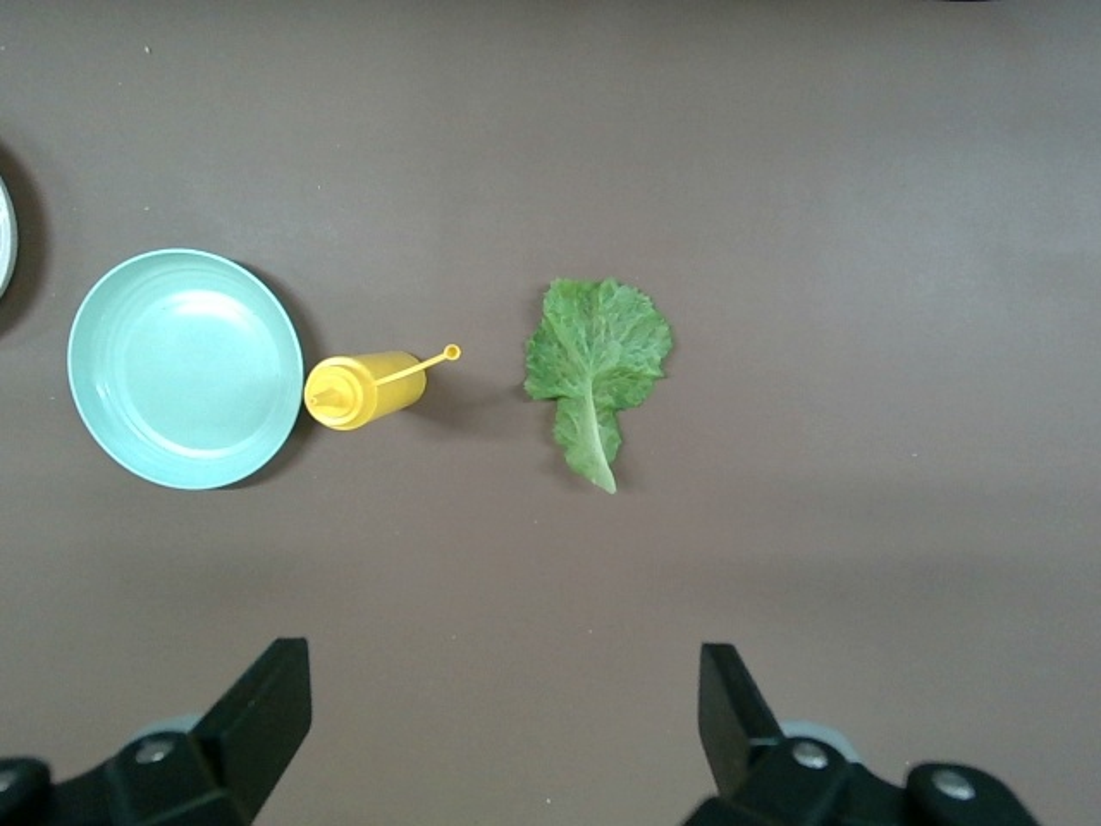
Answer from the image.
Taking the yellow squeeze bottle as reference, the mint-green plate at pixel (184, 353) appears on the left side in the photo.
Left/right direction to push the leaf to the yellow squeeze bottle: left.
